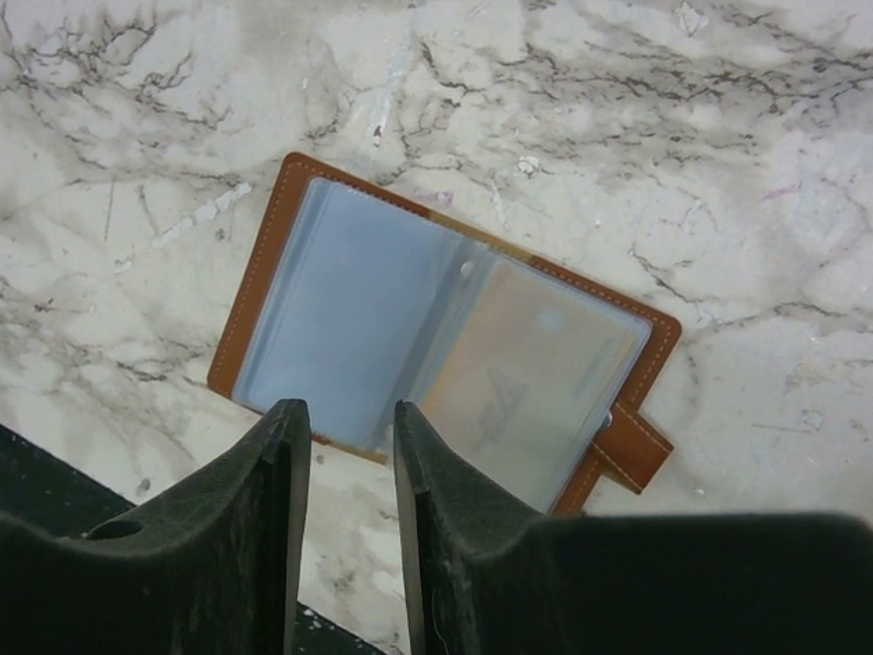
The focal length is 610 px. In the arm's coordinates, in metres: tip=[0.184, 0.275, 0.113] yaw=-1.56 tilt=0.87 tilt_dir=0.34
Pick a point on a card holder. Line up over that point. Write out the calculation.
Card holder: at (394, 309)
Spot straight below the gripper: (439, 372)
Gap right in the image ~ -0.016 m
Gap up in the image ~ 0.024 m
Image right, in the arm's axes = (cos(yaw), sin(yaw)) = (cos(-1.56), sin(-1.56)) = (0.011, -1.000)
Image up, in the arm's axes = (-sin(yaw), cos(yaw)) = (1.000, 0.011)
Move = gap right * image right + gap up * image up = -0.016 * (0.011, -1.000) + 0.024 * (1.000, 0.011) = (0.024, 0.016) m
Goal = tip + move = (0.184, 0.275) + (0.024, 0.016) = (0.208, 0.291) m
Distance to move = sqrt(0.024**2 + 0.016**2) = 0.029 m
Lined up already (within 0.02 m)? 0.029 >= 0.02, so no
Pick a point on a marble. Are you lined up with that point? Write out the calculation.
Marble: at (699, 145)
Spot straight below the gripper: (439, 372)
Gap right in the image ~ 0.089 m
Gap up in the image ~ 0.080 m
Image right, in the arm's axes = (cos(yaw), sin(yaw)) = (cos(-1.56), sin(-1.56)) = (0.011, -1.000)
Image up, in the arm's axes = (-sin(yaw), cos(yaw)) = (1.000, 0.011)
Move = gap right * image right + gap up * image up = 0.089 * (0.011, -1.000) + 0.080 * (1.000, 0.011) = (0.081, -0.088) m
Goal = tip + move = (0.184, 0.275) + (0.081, -0.088) = (0.265, 0.187) m
Distance to move = sqrt(0.081**2 + (-0.088)**2) = 0.120 m
Lined up (within 0.02 m)? 0.120 >= 0.02, so no
